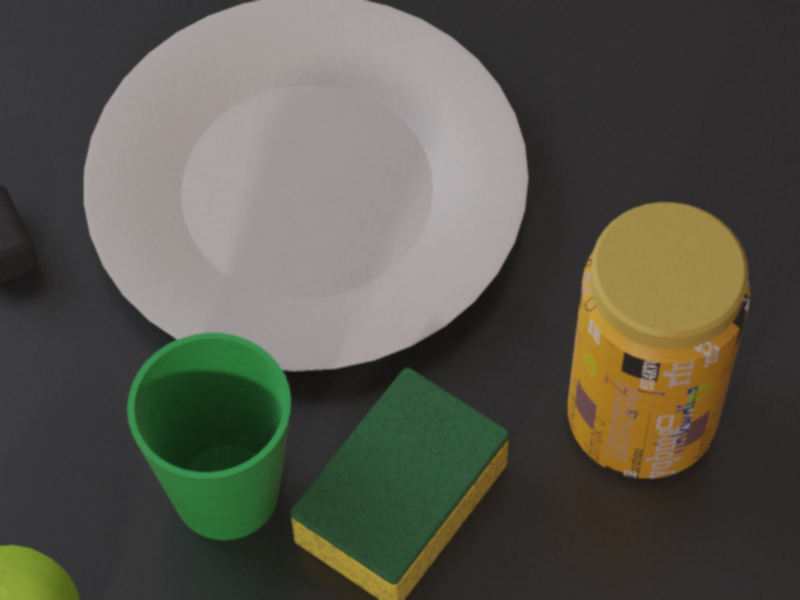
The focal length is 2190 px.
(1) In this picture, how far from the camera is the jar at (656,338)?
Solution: The z-distance from the camera to the jar at (656,338) is 0.941 m.
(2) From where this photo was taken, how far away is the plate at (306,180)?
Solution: Looking through the camera, the plate at (306,180) is about 1.145 m away.
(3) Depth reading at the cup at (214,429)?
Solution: The distance from the camera to the cup at (214,429) is 1.058 m.
